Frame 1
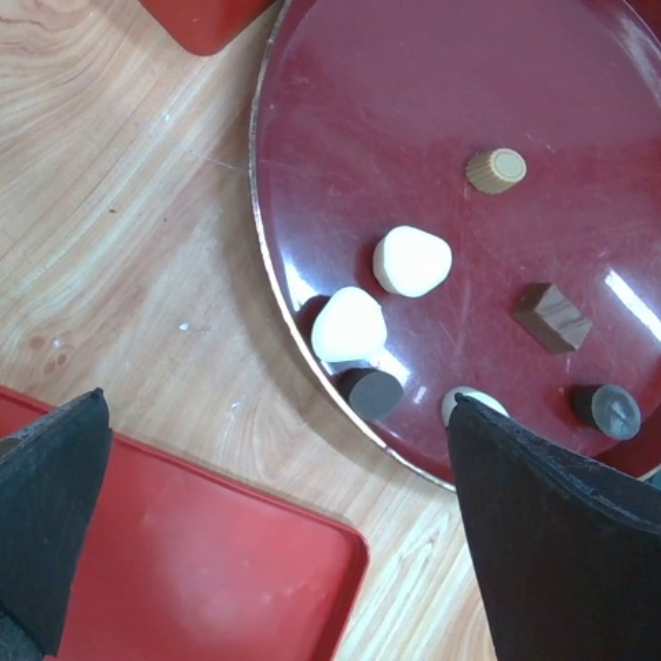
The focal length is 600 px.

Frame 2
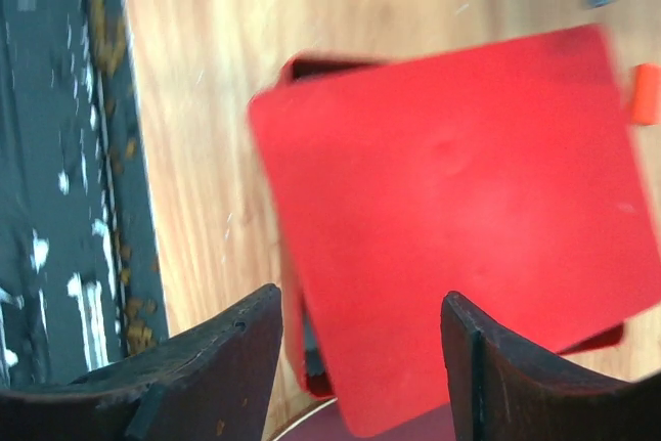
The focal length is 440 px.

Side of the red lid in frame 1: left.
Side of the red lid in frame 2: right.
